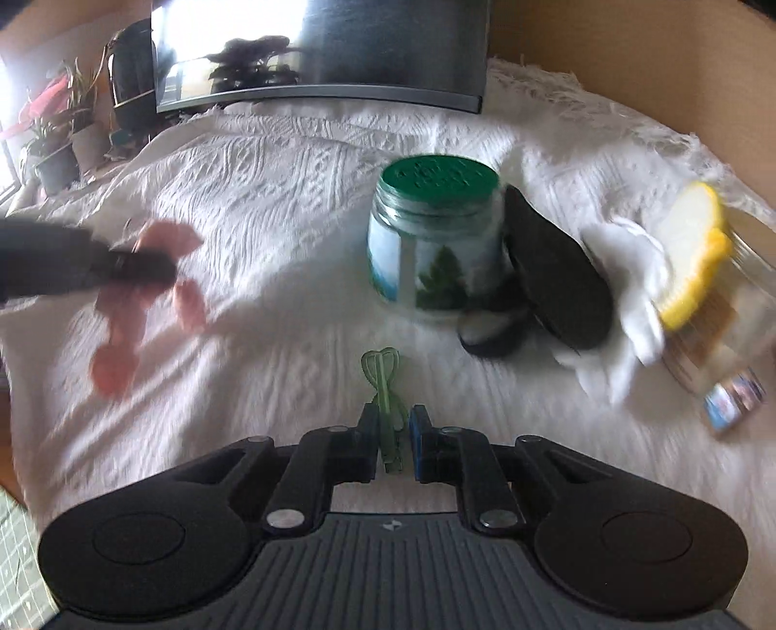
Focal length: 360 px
If the white woven throw stays put, which way does the green-lidded tin at 437,209 go to reach it, right or left?
left
Is the white woven throw at a smaller or larger distance from the camera than the green-lidded tin at 437,209? Say closer or farther.
farther
Would the gripper, opening to 3.1 centimeters, be too small for the green-lidded tin at 437,209?
yes
